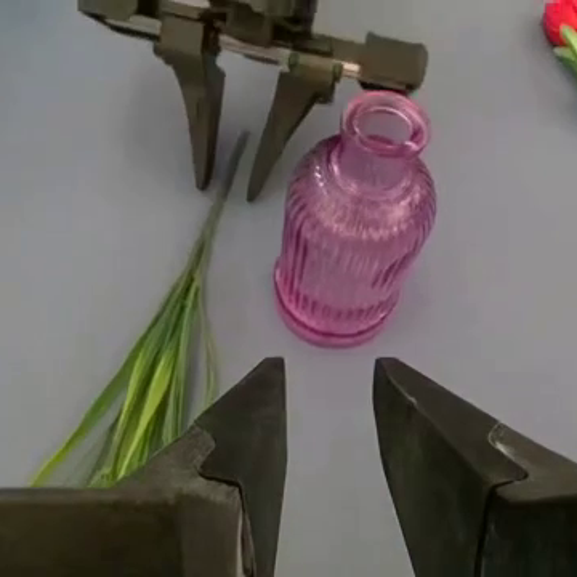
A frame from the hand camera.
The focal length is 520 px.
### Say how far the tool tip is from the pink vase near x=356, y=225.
4.0 inches.

